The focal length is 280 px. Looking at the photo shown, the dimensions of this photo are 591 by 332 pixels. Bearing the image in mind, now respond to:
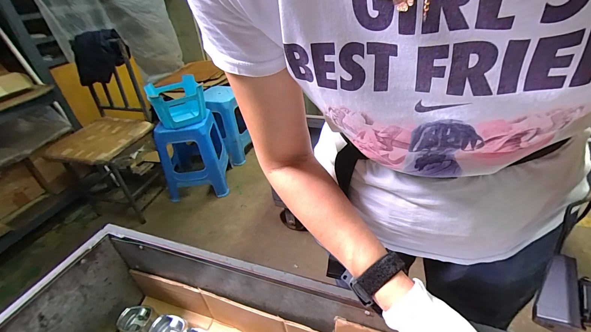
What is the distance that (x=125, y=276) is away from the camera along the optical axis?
671 millimetres

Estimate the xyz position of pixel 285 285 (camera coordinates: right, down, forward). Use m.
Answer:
(-0.017, 0.210, 0.497)

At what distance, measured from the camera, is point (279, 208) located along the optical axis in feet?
5.10

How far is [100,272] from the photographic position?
609 mm

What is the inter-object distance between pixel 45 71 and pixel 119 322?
1.68m

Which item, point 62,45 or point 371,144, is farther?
point 62,45

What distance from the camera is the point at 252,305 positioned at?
0.57m

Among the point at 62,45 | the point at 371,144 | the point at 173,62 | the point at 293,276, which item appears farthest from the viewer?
the point at 173,62

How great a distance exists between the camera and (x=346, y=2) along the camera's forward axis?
0.19 metres

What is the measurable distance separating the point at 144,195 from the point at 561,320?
1.78 meters

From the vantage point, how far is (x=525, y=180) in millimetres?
289

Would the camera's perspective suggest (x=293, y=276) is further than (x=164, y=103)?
No

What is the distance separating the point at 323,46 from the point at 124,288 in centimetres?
73.6

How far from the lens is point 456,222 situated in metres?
0.31

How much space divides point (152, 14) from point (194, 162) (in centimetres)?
117.6

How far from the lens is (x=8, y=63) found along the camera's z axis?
1.61 meters

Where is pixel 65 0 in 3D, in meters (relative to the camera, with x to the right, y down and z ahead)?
(-1.439, -1.033, 1.769)

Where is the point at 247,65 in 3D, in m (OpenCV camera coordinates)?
(-0.045, -0.094, 0.263)

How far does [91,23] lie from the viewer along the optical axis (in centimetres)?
187.7

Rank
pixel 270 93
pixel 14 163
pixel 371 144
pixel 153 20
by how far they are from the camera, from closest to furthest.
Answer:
pixel 371 144 → pixel 270 93 → pixel 14 163 → pixel 153 20

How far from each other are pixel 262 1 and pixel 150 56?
7.484 ft

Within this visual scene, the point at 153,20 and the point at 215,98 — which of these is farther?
the point at 153,20

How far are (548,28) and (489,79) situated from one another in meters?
0.04
